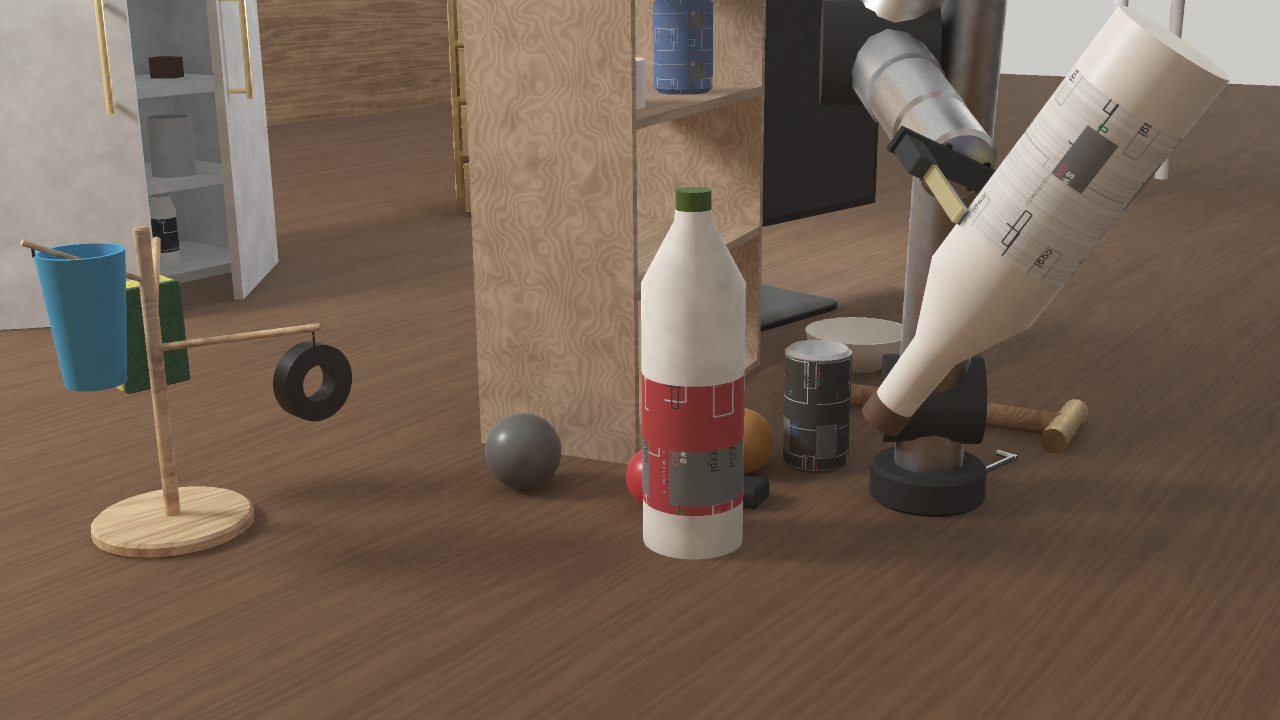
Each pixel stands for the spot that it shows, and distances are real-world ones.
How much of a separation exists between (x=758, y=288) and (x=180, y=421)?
2.288 feet

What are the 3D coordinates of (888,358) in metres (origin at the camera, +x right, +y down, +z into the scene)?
(0.229, -0.001, 1.275)

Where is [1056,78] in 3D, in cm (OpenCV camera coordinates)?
(169.0, -114.2, 561.4)

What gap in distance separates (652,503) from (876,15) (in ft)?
1.452

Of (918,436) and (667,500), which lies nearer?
(667,500)

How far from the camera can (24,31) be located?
1833 mm

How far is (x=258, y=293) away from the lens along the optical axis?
2139 millimetres

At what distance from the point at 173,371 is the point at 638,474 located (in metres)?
0.451

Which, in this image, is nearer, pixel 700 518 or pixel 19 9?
pixel 700 518

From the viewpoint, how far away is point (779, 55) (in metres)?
1.931

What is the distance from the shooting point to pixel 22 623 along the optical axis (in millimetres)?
1081

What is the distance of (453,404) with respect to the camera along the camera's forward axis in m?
1.600

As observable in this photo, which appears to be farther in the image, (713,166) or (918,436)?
(713,166)

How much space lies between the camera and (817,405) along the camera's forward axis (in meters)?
1.353

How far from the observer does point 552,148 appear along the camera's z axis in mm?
1347

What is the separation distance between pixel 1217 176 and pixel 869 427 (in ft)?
6.632

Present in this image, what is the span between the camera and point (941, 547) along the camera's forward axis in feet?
3.948
